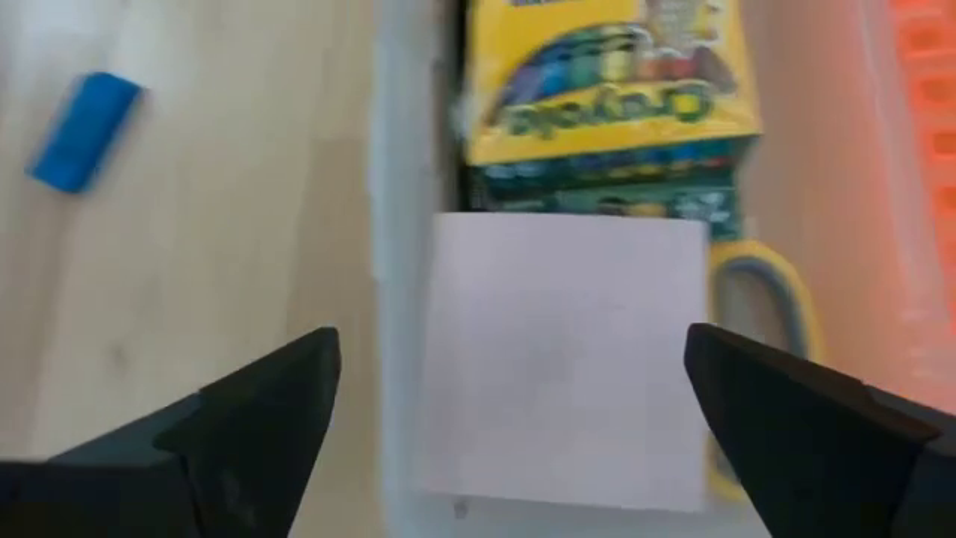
Prompt: If the blue block at column 67, row 163 and the yellow-handled scissors were both pushed leftward across the camera's view, which of the blue block at column 67, row 163 or the yellow-handled scissors would be in the lead?
Response: the blue block

Prompt: Scanning the image left to right, which of the blue block at column 67, row 163 or the yellow-handled scissors would the arm reach last?
Response: the yellow-handled scissors

